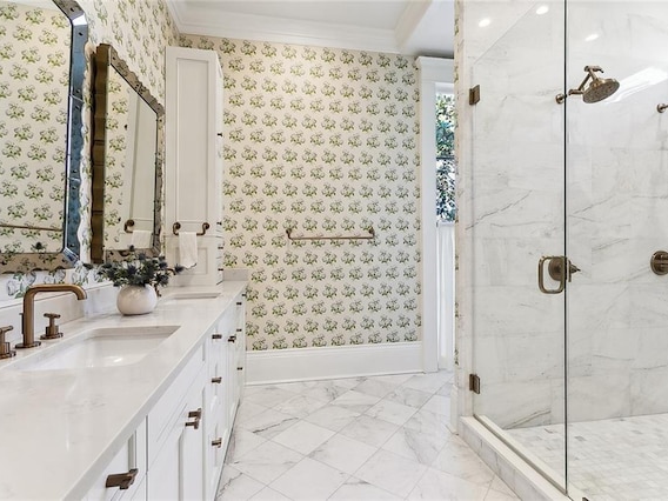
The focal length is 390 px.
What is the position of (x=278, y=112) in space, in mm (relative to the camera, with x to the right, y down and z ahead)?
(-449, -1118, 3154)

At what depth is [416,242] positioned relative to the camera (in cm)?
335

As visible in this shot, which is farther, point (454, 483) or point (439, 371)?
point (439, 371)

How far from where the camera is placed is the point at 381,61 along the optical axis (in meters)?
3.29

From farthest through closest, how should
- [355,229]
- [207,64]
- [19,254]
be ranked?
[355,229]
[207,64]
[19,254]

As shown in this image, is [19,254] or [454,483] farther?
[454,483]

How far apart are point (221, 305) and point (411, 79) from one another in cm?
261

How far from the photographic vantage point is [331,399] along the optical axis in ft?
9.03

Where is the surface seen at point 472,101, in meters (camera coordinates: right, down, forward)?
(0.80, -0.86, 2.22)

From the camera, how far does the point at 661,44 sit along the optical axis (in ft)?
6.81

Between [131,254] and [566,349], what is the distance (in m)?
2.35

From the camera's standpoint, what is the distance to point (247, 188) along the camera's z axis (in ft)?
10.2

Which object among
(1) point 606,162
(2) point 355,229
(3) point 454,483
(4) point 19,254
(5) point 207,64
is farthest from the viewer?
(2) point 355,229

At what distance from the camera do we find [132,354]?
1.27 metres

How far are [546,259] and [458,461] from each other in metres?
1.11

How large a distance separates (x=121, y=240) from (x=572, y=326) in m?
2.37

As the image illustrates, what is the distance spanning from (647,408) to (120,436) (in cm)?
266

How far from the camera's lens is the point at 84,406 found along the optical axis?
66cm

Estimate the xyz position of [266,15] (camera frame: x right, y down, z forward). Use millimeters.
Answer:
(-524, -1830, 3043)

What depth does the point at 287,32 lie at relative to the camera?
3.12m

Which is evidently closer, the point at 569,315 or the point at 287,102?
the point at 569,315

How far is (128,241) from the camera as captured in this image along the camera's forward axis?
79.9 inches

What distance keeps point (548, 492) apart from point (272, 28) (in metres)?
3.42
